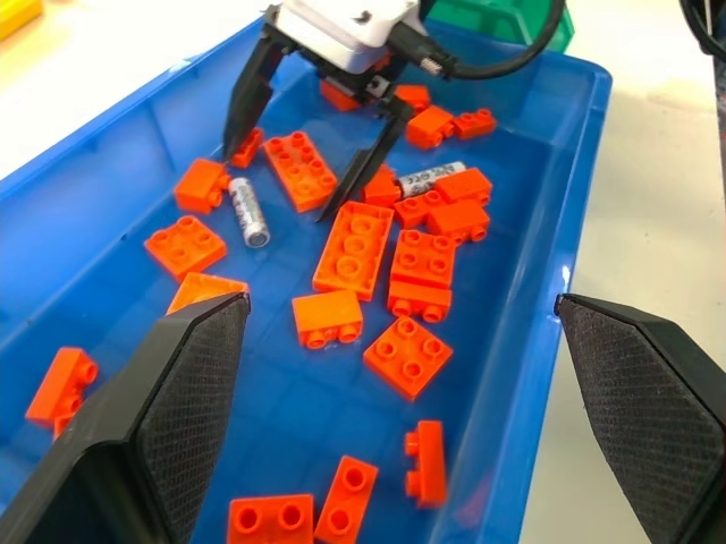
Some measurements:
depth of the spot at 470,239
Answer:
255mm.
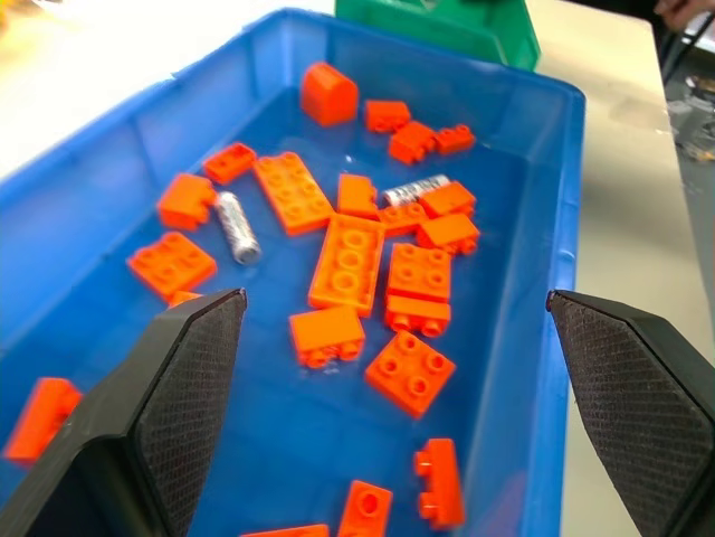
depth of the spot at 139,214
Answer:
239mm.
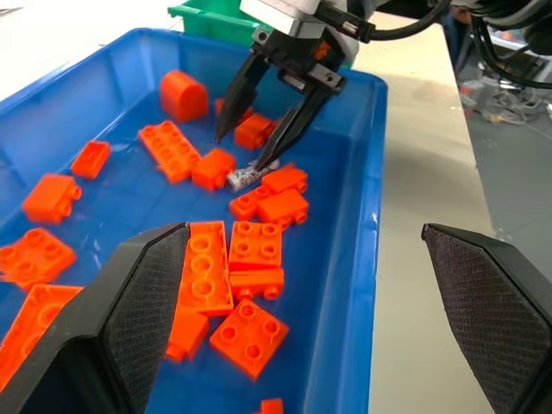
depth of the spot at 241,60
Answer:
298mm.
